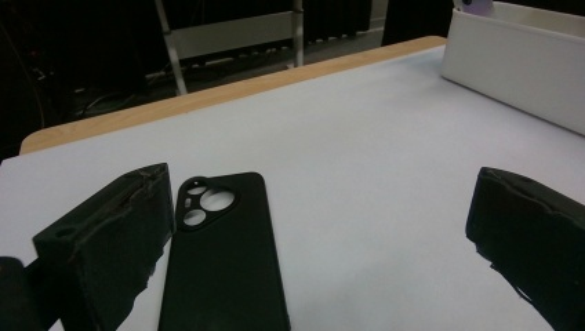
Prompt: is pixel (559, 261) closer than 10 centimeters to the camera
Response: yep

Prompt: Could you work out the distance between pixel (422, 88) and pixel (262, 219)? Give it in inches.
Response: approximately 12.8 inches

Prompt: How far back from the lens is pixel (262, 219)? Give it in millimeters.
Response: approximately 240 millimeters

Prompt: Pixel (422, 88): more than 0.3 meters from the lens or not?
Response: yep

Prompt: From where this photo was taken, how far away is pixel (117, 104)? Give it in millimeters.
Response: approximately 1739 millimeters

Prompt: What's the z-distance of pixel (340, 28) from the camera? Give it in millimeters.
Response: approximately 2505 millimeters

